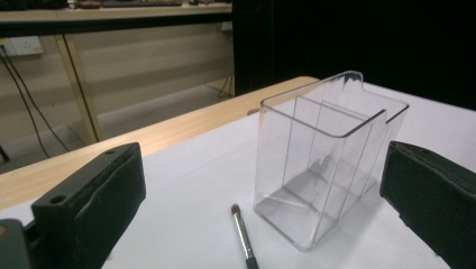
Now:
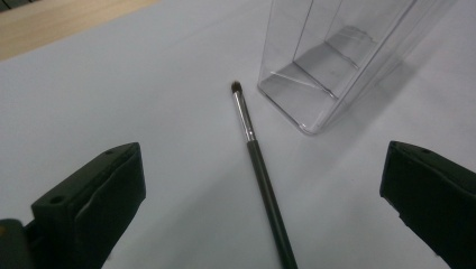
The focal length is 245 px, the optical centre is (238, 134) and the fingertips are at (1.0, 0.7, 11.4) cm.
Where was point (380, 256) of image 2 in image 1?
out of view
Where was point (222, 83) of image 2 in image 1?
[223, 206]
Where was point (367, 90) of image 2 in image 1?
[350, 206]
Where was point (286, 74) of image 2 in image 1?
[278, 196]
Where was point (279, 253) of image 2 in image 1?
out of view
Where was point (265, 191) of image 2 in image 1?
out of view
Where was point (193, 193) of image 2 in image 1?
out of view
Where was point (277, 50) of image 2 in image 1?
[268, 177]
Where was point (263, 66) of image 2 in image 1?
[256, 191]
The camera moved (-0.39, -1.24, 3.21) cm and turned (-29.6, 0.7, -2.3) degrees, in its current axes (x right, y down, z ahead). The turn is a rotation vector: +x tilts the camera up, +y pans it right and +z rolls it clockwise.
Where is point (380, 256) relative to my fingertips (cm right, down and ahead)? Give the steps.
Same point in image 1: out of view, so can't triangulate
Depth ≈ 13.3 cm
Right of the camera = (x - centre x) · depth / focal length = (380 - 238) · 13.3 / 245 = 7.7 cm
Down from the camera = (y - centre y) · depth / focal length = (256 - 134) · 13.3 / 245 = 6.6 cm
Offset = (right, down, depth) - fingertips = (7.7, 6.6, 13.3) - (1.0, 0.7, 11.4) = (6.7, 5.9, 1.9) cm
Is that point where the fingertips would close? no
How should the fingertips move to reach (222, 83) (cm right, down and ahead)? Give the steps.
Same point in image 1: (223, 206)
Lens distortion: small
Corrected for the turn = (223, 206) rotated by (29.6, -0.7, 2.3) degrees = (220, 76)
Disparity in y = 76 - 83 = -7 px, too small to triangulate
Depth ≈ 18.5 cm
Right of the camera = (x - centre x) · depth / focal length = (222 - 238) · 18.5 / 245 = -1.2 cm
Down from the camera = (y - centre y) · depth / focal length = (83 - 134) · 18.5 / 245 = -3.9 cm
Offset = (right, down, depth) - fingertips = (-1.2, -3.9, 18.5) - (1.0, 0.7, 11.4) = (-2.2, -4.6, 7.1) cm
Is that point where the fingertips would close? no
